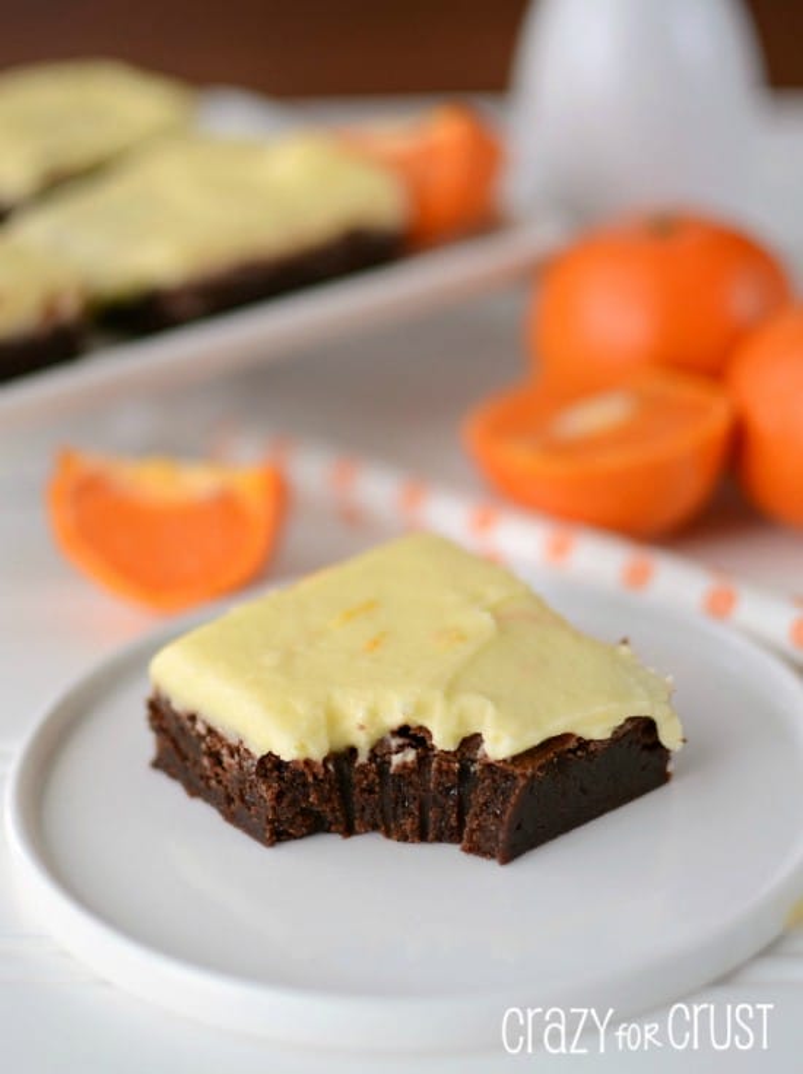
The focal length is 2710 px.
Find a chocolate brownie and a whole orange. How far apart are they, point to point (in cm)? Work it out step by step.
Chocolate brownie: pixel (408, 709), depth ≈ 42.4 cm
Whole orange: pixel (650, 301), depth ≈ 56.3 cm
Difference across the image ≈ 9.1 cm
Depth difference = 56.3 − 42.4 = 13.9 cm
Distance = √(difference across the image² + depth difference²) = √(9.1² + 13.9²) = 16.6 cm
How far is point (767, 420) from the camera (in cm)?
53.6
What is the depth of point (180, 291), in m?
0.582
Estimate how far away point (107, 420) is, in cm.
62.7
